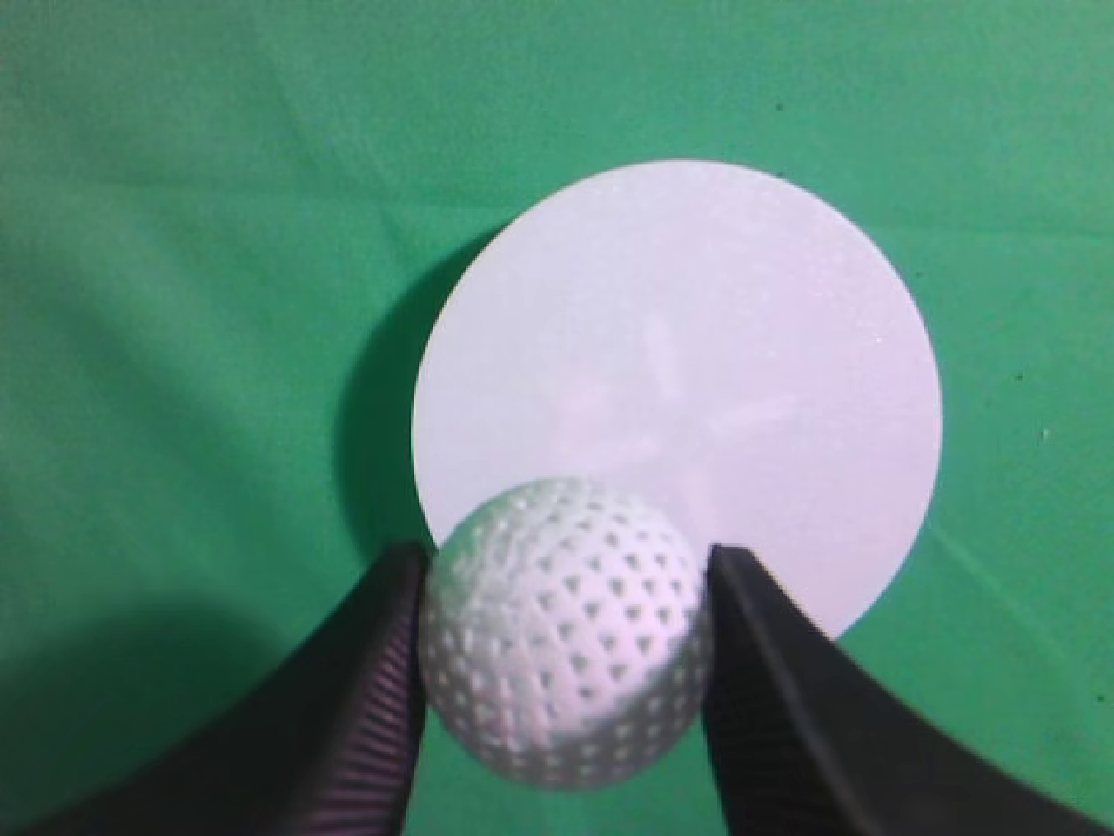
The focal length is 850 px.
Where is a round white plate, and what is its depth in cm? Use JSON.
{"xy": [698, 349], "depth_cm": 19.3}
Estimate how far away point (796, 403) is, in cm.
19.4
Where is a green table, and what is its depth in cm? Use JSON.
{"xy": [157, 263], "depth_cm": 20.7}
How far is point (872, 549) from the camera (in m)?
0.20
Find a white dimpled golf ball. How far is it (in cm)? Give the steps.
Pixel: (568, 633)
Endpoints: (564, 478), (564, 789)
Size in the image = 789 - 478 = 311 px
Actual size ≈ 3.7 cm
Distance from the camera = focal length · actual size / size in the image = 850 · 3.7 / 311 = 10.1 cm
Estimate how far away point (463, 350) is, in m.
0.19
